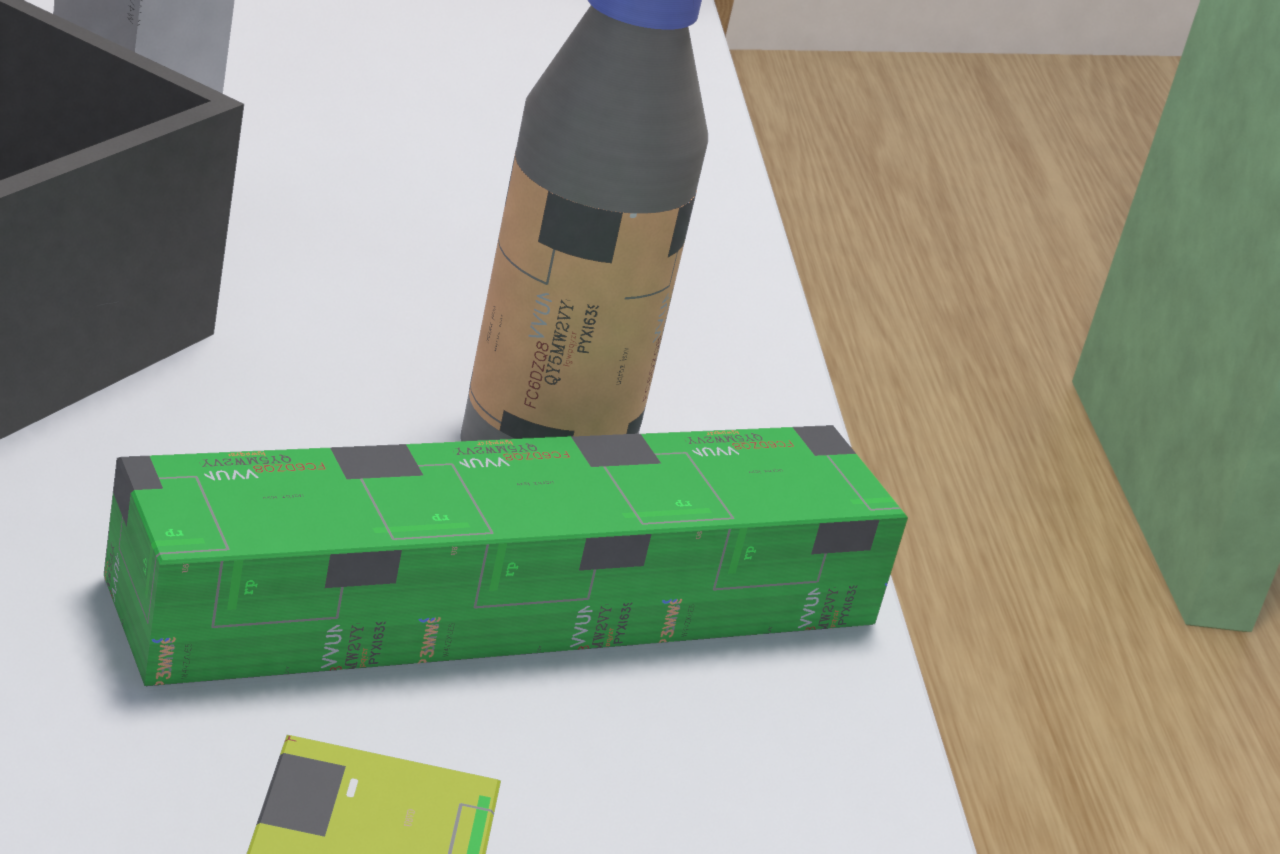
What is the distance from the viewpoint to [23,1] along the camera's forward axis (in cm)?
72.5

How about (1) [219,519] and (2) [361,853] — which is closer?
(2) [361,853]

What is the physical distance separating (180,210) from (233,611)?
15.2 centimetres

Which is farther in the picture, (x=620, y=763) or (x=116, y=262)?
(x=116, y=262)

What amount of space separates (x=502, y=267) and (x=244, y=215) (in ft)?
0.516

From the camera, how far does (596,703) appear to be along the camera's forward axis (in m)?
0.618

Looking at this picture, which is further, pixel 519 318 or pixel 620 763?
pixel 519 318

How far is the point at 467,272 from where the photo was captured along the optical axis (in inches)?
31.46

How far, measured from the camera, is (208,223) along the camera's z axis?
70.6 cm

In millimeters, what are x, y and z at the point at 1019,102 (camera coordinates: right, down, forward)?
(550, -470, 3604)

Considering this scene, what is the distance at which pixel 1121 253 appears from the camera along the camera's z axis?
276.9cm

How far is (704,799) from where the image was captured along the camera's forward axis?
59.4 cm

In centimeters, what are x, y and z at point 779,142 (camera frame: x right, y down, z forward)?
(18.5, -37.8, 330.3)

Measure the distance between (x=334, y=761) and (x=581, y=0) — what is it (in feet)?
1.853

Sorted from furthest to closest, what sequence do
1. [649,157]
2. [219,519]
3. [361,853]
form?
1. [649,157]
2. [219,519]
3. [361,853]

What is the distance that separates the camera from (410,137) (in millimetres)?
877

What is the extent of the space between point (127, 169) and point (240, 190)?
0.155 meters

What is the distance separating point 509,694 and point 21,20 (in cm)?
25.8

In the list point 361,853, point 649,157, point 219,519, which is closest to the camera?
point 361,853

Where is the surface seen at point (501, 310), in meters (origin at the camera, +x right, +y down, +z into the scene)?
(-0.038, -0.032, 0.678)

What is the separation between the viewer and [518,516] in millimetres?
615

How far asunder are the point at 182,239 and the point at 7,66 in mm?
84

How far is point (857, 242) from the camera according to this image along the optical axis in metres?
3.087
